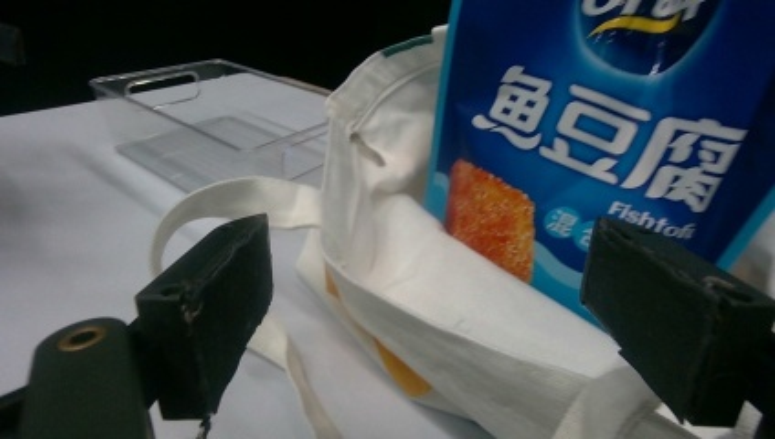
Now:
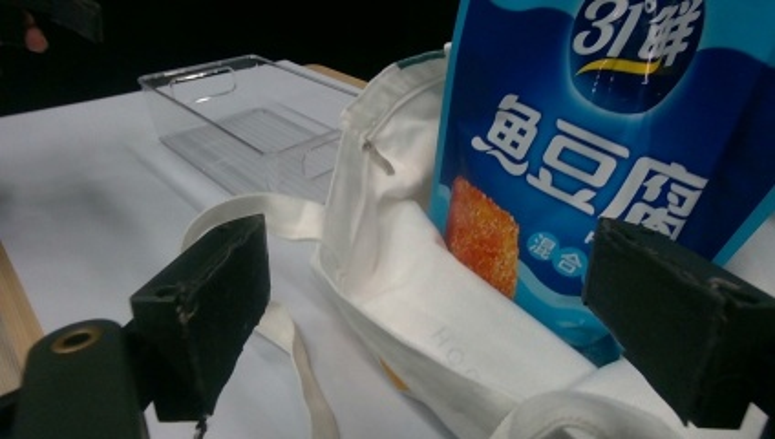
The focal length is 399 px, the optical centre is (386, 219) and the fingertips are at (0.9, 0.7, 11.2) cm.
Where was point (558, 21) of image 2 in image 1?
out of view
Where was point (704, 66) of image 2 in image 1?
[729, 16]
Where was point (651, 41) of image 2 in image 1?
out of view
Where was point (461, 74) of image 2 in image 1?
[459, 50]
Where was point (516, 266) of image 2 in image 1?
[532, 248]
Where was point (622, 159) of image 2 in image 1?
[642, 123]
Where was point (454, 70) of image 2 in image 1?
[452, 47]
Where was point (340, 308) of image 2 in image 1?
[346, 302]
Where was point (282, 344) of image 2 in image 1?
[273, 357]
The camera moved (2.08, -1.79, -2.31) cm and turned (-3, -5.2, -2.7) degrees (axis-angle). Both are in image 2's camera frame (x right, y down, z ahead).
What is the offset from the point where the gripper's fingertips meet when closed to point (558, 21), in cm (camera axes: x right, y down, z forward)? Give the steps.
Same point in image 1: out of view, so can't triangulate
Depth ≈ 18.9 cm
Right of the camera = (x − centre x) × depth / focal length = (558 − 386) × 18.9 / 399 = 8.1 cm
Down from the camera = (y − centre y) × depth / focal length = (21 − 219) × 18.9 / 399 = -9.4 cm
Offset = (right, down, depth) − fingertips = (8.1, -9.4, 18.9) − (0.9, 0.7, 11.2) = (7.2, -10.1, 7.7) cm
Would the fingertips close on that exact spot? no
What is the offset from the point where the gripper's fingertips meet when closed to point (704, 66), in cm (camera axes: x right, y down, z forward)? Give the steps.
Same point in image 1: (729, 16)
Lens distortion: small
With the camera's turn undone = (729, 16) rotated by (3, 5.2, 2.7) degrees = (821, -12)
Disparity in x = 821 − 704 = 117 px
Pixels from centre = 821 − 386 = 435 px
Depth = (focal length × move right − pixels from centre × move ahead) / disparity = (399 × 2.08 − 435 × (-2.31)) / 117 = (829.92 − (-1004.85)) / 117 = 1834.77 / 117 = 15.7 cm
Right of the camera ≈ 12.7 cm
Down from the camera ≈ -6.0 cm
Offset = (right, down, depth) − fingertips = (12.7, -6.0, 15.7) − (0.9, 0.7, 11.2) = (11.8, -6.7, 4.5) cm
Would the fingertips close on that exact spot? no
